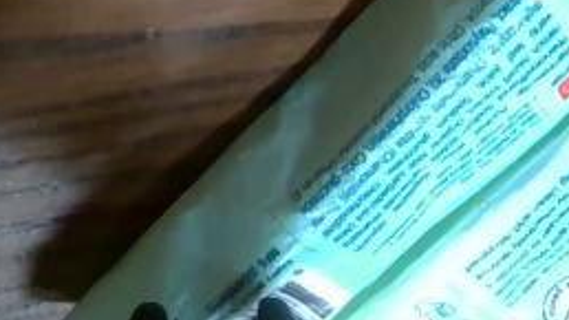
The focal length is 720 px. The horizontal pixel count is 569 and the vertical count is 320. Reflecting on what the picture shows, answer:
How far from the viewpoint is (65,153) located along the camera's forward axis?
0.334 ft

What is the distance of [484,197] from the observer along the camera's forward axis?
10.8cm

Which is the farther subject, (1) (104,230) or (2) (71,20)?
(1) (104,230)

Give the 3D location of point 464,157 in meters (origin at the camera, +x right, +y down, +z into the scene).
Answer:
(0.024, -0.001, 0.102)

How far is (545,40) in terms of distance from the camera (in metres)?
0.095

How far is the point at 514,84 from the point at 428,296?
3.7 cm

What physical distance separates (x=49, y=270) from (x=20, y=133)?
0.085 ft

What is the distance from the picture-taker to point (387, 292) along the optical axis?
112mm

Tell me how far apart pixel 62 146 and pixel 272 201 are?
0.031m

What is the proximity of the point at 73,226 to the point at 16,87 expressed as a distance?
1.03 inches

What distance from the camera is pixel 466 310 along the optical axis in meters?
0.121

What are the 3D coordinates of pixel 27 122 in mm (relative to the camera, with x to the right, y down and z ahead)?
(-36, -5, 97)

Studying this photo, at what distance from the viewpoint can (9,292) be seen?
112 mm

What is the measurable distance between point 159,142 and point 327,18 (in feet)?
0.102

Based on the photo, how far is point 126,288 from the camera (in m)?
0.108

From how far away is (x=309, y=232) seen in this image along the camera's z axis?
0.100 m

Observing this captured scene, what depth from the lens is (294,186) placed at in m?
0.100

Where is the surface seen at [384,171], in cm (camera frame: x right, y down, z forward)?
(1.3, 0.1, 9.9)
